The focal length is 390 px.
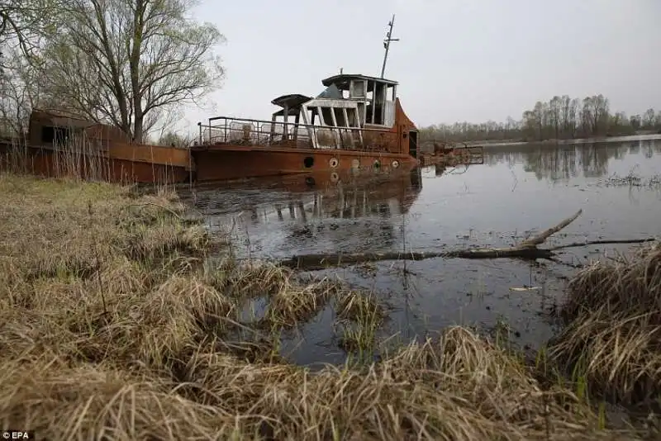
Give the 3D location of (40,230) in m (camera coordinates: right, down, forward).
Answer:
(-3.84, 0.14, 5.21)

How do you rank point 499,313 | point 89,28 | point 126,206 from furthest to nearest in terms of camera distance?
point 89,28, point 126,206, point 499,313

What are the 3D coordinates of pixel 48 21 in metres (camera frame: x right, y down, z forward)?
(-7.05, -4.99, 9.84)

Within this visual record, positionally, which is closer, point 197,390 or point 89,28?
point 197,390

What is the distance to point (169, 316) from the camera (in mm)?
2715

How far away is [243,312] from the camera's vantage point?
3318 millimetres

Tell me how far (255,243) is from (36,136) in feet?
33.4

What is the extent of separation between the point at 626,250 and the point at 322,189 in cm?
818

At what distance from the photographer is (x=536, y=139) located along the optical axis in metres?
70.4

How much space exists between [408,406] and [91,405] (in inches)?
49.4

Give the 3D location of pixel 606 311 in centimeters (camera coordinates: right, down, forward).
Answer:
(178, 59, 254)

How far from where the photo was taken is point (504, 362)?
2189 millimetres

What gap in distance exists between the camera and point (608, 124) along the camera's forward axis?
239ft

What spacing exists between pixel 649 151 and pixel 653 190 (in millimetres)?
20402

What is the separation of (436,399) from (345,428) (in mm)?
438

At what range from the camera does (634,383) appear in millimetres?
2041

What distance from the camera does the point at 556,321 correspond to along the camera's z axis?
9.75 ft

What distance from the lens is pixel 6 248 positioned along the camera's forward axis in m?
4.35

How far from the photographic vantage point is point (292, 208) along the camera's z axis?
28.5 ft

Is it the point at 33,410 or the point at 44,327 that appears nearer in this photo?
the point at 33,410

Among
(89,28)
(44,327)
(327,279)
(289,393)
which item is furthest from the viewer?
(89,28)

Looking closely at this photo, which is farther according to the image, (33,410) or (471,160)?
(471,160)

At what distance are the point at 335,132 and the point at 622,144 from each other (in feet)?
125
